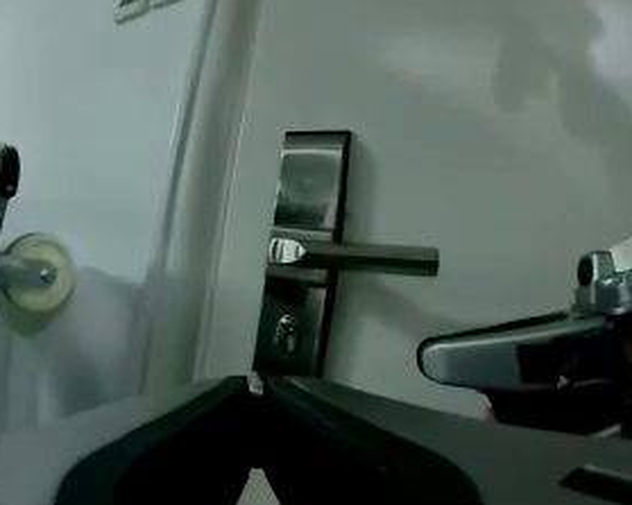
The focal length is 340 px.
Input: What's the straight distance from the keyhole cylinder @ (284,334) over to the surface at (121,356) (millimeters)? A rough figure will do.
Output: About 274 mm, straight-line.
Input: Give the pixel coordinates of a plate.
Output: (309,229)
